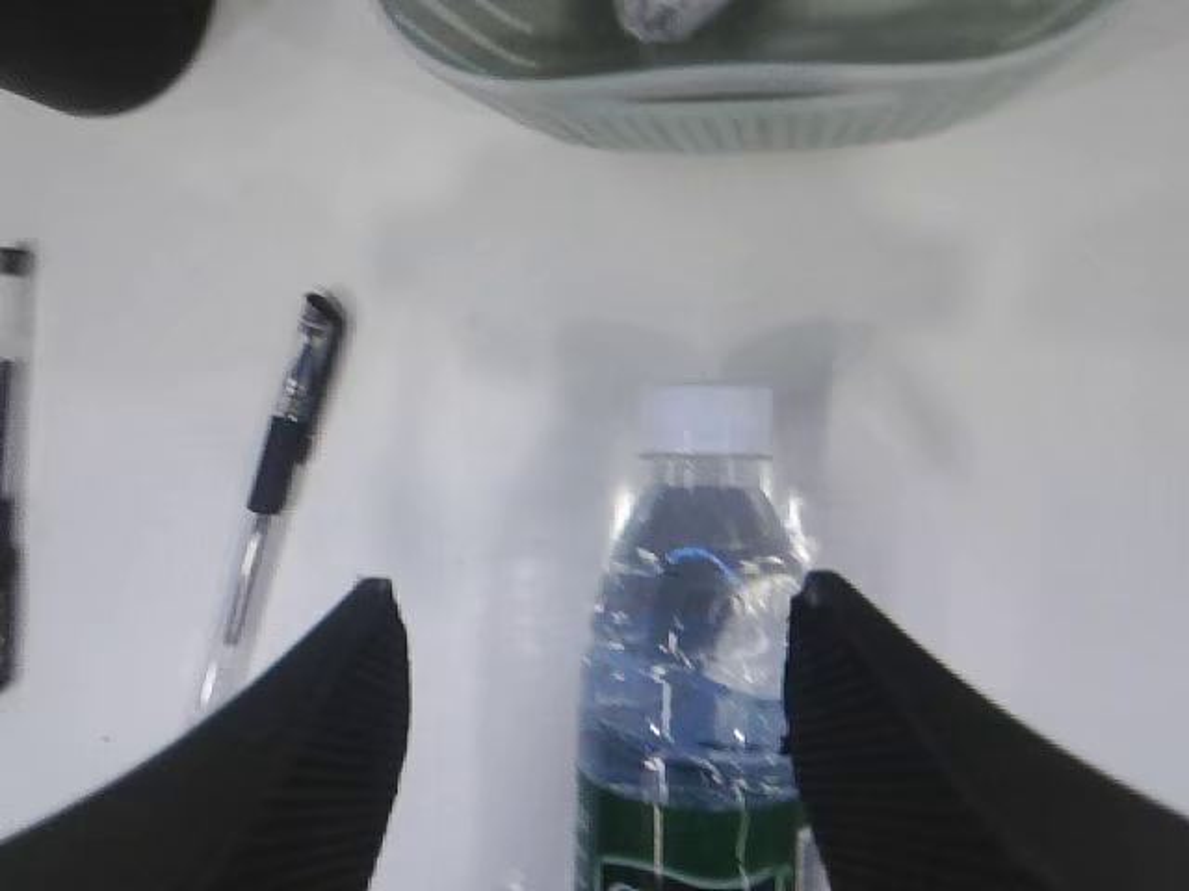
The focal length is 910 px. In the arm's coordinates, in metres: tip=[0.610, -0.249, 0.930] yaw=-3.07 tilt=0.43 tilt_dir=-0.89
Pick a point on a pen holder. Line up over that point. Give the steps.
Pen holder: at (95, 47)
Spot straight below the gripper: (688, 487)
Gap right in the image: about -0.174 m
Gap up in the image: about 0.121 m
Image right, in the arm's axes = (cos(yaw), sin(yaw)) = (cos(-3.07), sin(-3.07)) = (-0.997, -0.072)
Image up, in the arm's axes = (-sin(yaw), cos(yaw)) = (0.072, -0.997)
Move = gap right * image right + gap up * image up = -0.174 * (-0.997, -0.072) + 0.121 * (0.072, -0.997) = (0.182, -0.108) m
Target = tip + move = (0.610, -0.249) + (0.182, -0.108) = (0.792, -0.357) m
Length of the move = sqrt(0.182^2 + (-0.108)^2) = 0.212 m
Already lined up (within 0.02 m)? 0.212 >= 0.02, so no
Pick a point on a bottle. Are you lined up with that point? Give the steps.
Bottle: at (699, 613)
Spot straight below the gripper: (688, 487)
Gap right in the image: about 0.004 m
Gap up in the image: about -0.027 m
Image right, in the arm's axes = (cos(yaw), sin(yaw)) = (cos(-3.07), sin(-3.07)) = (-0.997, -0.072)
Image up, in the arm's axes = (-sin(yaw), cos(yaw)) = (0.072, -0.997)
Move = gap right * image right + gap up * image up = 0.004 * (-0.997, -0.072) + (-0.027) * (0.072, -0.997) = (-0.006, 0.027) m
Target = tip + move = (0.610, -0.249) + (-0.006, 0.027) = (0.604, -0.222) m
Length of the move = sqrt((-0.006)^2 + 0.027^2) = 0.028 m
Lined up (within 0.02 m)? 0.028 >= 0.02, so no
